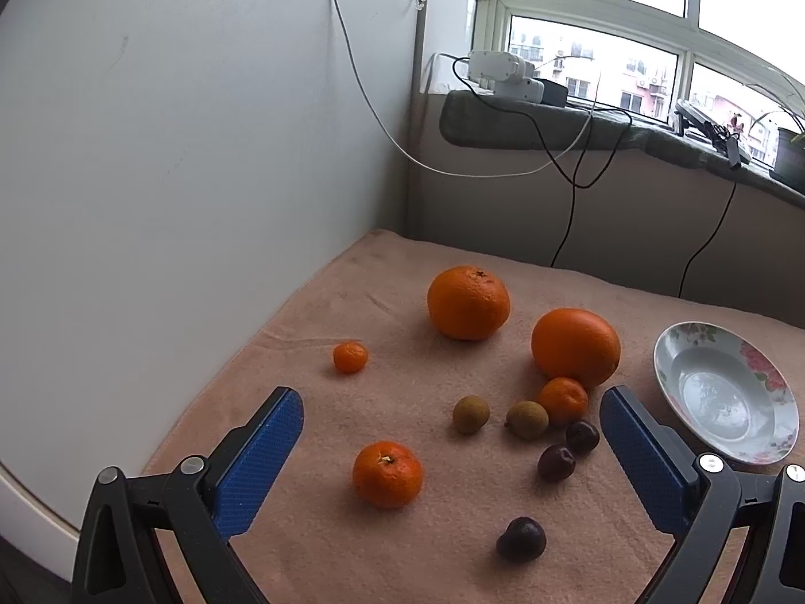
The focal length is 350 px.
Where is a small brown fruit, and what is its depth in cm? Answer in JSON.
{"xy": [470, 413], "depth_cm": 22.7}
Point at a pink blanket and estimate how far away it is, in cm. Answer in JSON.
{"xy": [352, 574], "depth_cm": 13.7}
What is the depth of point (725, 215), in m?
0.456
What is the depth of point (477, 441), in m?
0.225
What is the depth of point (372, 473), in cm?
17.0
